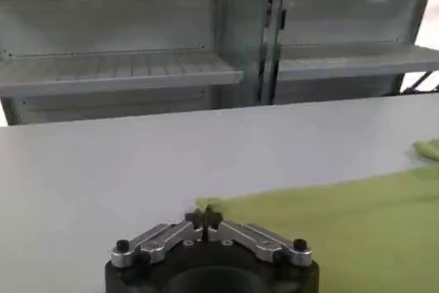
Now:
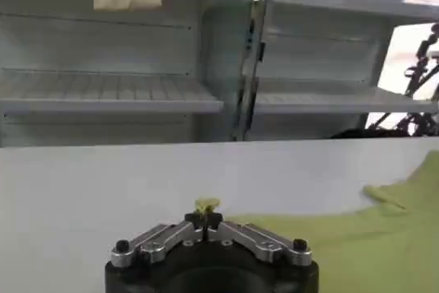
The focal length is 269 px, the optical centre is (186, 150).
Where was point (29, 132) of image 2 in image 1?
[49, 119]
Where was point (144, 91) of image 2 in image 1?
[158, 67]
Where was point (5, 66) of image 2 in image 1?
[19, 53]
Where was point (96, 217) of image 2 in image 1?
[113, 189]
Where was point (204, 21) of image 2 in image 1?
out of view
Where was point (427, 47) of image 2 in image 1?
out of view
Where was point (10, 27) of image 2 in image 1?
[20, 11]
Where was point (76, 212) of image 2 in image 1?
[92, 184]
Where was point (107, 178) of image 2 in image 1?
[124, 149]
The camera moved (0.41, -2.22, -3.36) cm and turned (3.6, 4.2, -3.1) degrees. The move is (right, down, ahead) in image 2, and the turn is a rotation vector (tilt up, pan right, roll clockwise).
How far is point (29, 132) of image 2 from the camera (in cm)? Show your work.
Same point in image 1: (49, 119)
Lens distortion: small
Corrected for the turn = (49, 119) rotated by (-3.6, -4.2, 3.1) degrees = (26, 127)
Disparity in y = 127 - 132 = -5 px, too small to triangulate
Estimated depth: about 115.9 cm
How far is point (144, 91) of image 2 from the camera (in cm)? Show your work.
Same point in image 1: (158, 67)
Lens distortion: small
Corrected for the turn = (158, 67) rotated by (-3.6, -4.2, 3.1) degrees = (143, 83)
Disparity in y = 83 - 91 = -8 px, too small to triangulate
Estimated depth: about 97.7 cm
